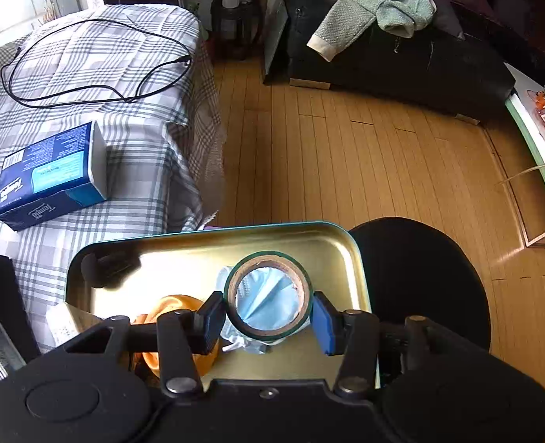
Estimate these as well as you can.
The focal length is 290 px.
What is the depth separation between the spot at pixel [186, 302] and the gold tray at [349, 249], the farther of the two?
(A) 2.6 inches (B) 1.6 inches
Answer: (B) 1.6 inches
closest to cam between the spot at pixel [128, 189] and the spot at pixel [236, 128]?
(A) the spot at pixel [236, 128] (B) the spot at pixel [128, 189]
Answer: (B) the spot at pixel [128, 189]
Can you see whether the spot at pixel [82, 306] or the spot at pixel [323, 175] is farther from the camera?
(A) the spot at pixel [82, 306] (B) the spot at pixel [323, 175]
Answer: (B) the spot at pixel [323, 175]
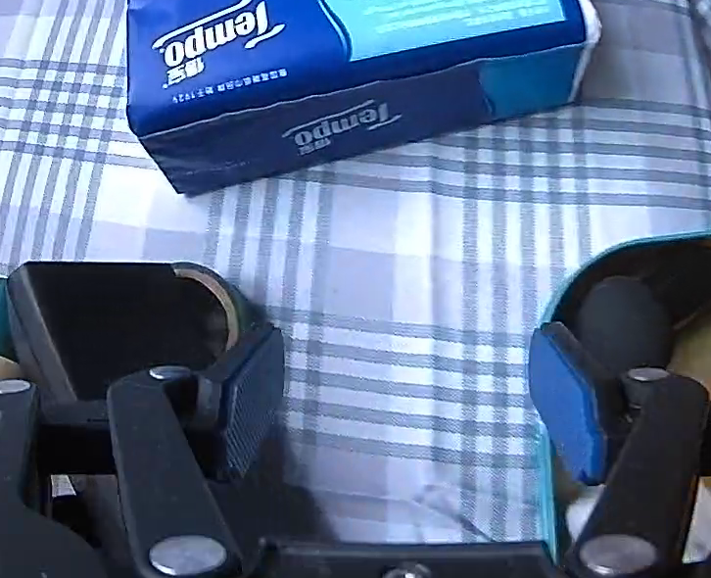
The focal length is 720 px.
What is the depth separation between the small black box at [107, 335] and the spot at pixel [64, 66], the farther of the two?
(A) 4.0 inches (B) 33.0 inches (C) 8.1 inches (D) 16.3 inches
Answer: (A) 4.0 inches
closest to cam between the spot at pixel [200, 106] and the spot at pixel [631, 128]?
(A) the spot at pixel [631, 128] (B) the spot at pixel [200, 106]
Answer: (B) the spot at pixel [200, 106]
Can you see whether the spot at pixel [592, 272] or the spot at pixel [182, 469] is farther from the camera?
(A) the spot at pixel [182, 469] (B) the spot at pixel [592, 272]
Answer: (B) the spot at pixel [592, 272]
